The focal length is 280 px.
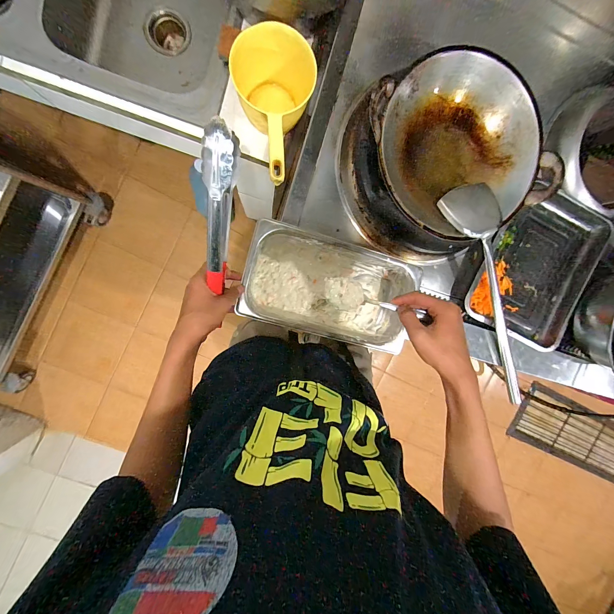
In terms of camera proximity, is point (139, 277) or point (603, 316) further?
point (139, 277)

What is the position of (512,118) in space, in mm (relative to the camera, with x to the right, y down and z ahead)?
(403, -370, 545)

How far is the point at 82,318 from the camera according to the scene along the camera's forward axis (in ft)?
4.028

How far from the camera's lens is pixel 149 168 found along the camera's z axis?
1244 mm

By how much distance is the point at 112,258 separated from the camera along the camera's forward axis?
1.249 meters

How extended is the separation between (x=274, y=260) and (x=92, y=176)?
3.837 feet

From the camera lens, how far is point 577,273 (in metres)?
0.651

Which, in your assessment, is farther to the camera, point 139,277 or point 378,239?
point 139,277

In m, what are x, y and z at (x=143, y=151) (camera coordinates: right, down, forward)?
(-0.705, -0.671, 1.199)

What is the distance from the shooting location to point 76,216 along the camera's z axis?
1012 mm

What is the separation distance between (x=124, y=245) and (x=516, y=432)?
7.515 feet

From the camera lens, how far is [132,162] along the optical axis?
120.5cm

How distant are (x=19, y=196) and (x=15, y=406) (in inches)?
31.82

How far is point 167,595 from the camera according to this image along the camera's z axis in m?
0.165

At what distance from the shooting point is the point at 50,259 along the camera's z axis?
39.95 inches

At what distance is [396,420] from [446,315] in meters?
1.249

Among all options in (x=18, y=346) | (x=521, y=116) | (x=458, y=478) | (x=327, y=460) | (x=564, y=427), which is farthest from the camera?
(x=564, y=427)

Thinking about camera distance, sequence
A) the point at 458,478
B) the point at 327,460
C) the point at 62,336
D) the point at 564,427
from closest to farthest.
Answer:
the point at 327,460 < the point at 458,478 < the point at 62,336 < the point at 564,427

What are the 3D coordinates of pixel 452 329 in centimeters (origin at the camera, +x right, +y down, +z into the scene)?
(18.7, 2.9, 35.6)

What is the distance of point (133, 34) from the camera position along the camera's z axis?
0.721 meters

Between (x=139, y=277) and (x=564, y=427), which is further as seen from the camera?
(x=564, y=427)

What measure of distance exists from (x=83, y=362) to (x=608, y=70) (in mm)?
1961

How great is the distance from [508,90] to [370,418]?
25.43 inches
